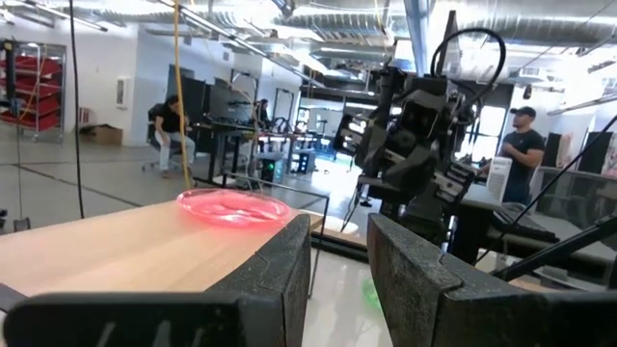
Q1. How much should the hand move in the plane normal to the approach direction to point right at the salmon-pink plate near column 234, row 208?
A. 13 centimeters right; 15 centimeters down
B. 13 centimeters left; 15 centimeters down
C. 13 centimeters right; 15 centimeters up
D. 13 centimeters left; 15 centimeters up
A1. B

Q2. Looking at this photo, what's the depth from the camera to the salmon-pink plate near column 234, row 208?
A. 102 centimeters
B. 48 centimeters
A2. B

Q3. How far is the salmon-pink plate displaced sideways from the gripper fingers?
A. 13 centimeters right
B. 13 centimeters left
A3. B

